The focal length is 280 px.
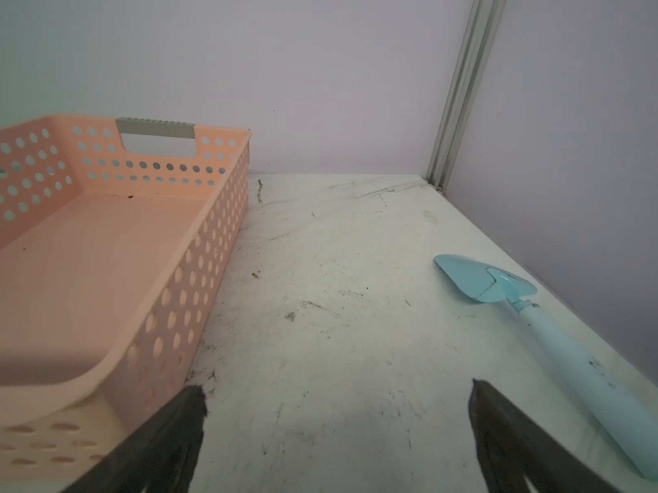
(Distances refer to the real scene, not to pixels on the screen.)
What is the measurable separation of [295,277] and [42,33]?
15.84 inches

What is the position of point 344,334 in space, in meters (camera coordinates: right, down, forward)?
(0.012, 0.062, 0.212)

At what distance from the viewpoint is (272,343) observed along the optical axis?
0.198 meters

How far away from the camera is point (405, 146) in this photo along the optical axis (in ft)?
1.629

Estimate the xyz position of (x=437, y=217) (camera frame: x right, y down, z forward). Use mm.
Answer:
(147, -37, 372)

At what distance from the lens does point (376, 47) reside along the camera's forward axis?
40.1 cm

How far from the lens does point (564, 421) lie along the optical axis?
17.6cm

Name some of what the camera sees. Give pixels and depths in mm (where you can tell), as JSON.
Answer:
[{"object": "light-blue trowel", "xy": [494, 284], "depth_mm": 231}, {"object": "pink basket", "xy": [216, 264]}]

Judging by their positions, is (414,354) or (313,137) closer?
(414,354)

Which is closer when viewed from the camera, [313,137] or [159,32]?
[159,32]

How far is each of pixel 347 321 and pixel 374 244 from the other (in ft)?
0.363

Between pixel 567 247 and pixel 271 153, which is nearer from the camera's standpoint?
pixel 567 247

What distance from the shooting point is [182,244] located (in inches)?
5.52

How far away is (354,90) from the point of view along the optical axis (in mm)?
427

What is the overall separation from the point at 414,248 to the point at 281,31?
321 mm

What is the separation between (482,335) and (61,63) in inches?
21.29

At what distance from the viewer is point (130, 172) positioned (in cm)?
32.3

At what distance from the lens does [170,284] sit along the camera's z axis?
0.125m
